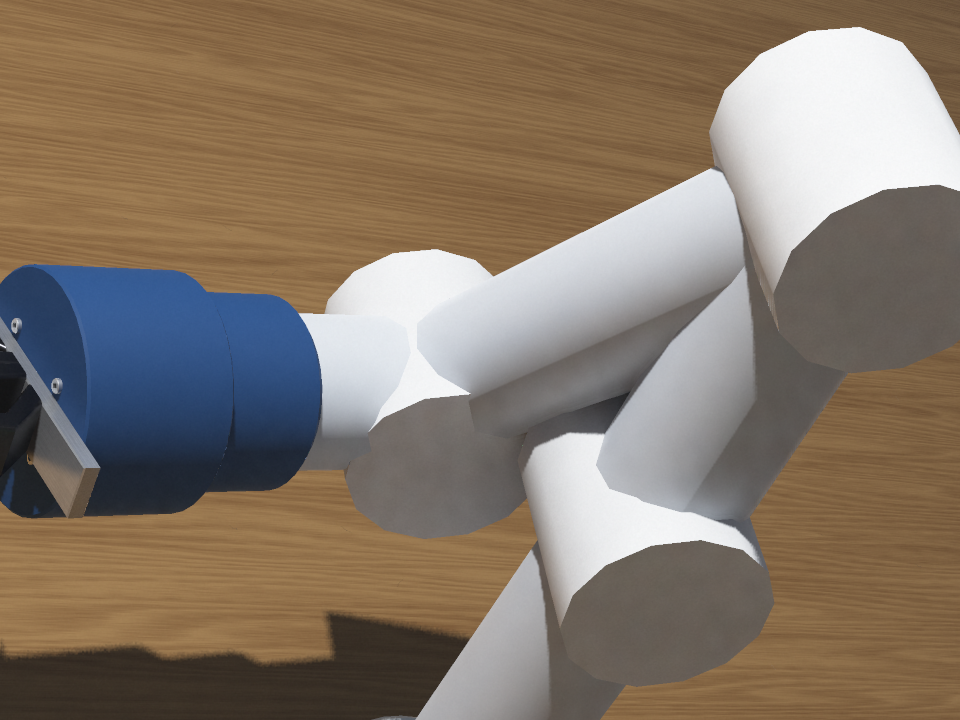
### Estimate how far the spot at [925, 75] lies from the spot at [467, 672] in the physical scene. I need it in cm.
Approximately 26.9 centimeters.

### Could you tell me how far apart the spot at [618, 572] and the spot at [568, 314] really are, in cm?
Close to 8.6 centimeters.

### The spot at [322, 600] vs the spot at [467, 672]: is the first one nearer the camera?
nope

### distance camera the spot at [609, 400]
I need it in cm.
About 78.2 centimeters from the camera.

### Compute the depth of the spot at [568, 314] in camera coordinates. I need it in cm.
Its depth is about 75.1 centimeters.

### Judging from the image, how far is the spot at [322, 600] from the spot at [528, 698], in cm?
Somewhere around 20.2 centimeters.

